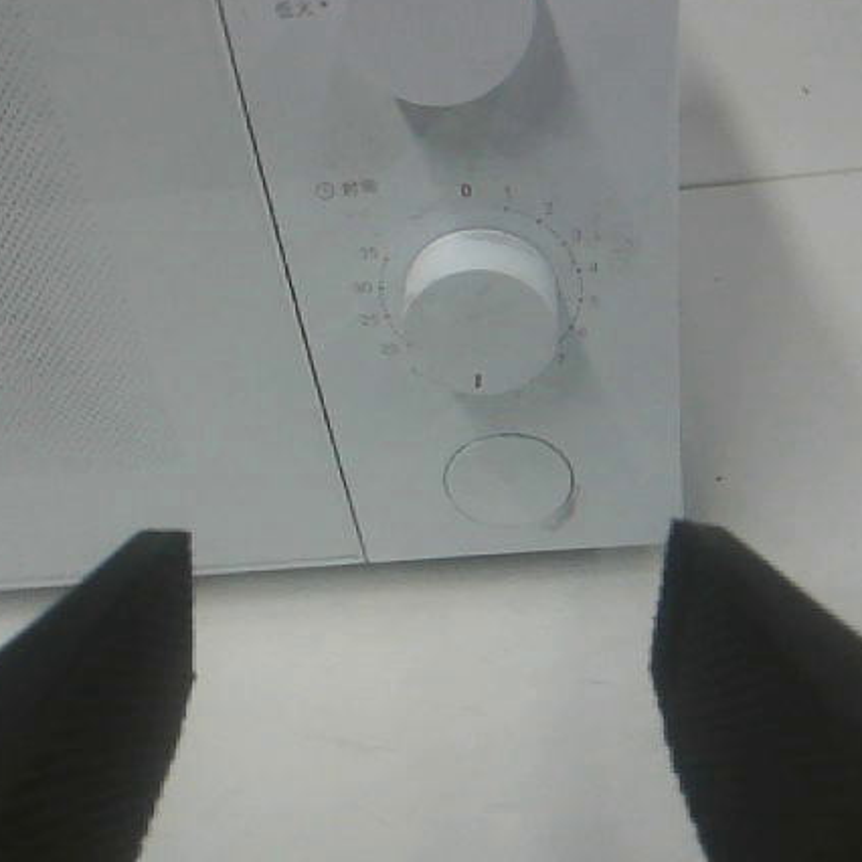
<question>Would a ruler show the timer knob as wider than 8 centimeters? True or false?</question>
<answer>False.</answer>
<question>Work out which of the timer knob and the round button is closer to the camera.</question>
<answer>timer knob</answer>
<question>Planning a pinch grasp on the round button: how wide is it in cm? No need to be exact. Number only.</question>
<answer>4</answer>
